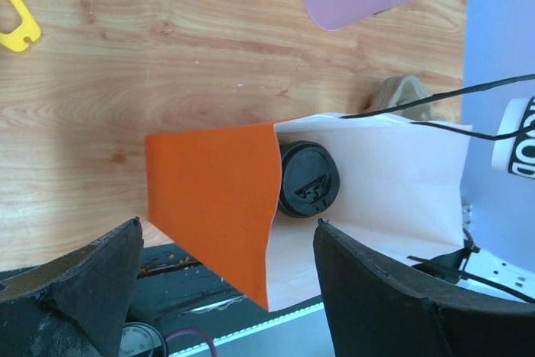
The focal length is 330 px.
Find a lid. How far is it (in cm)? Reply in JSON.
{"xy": [309, 171], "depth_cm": 37.3}
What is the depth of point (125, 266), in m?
0.12
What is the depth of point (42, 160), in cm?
36.1
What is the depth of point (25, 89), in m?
0.35
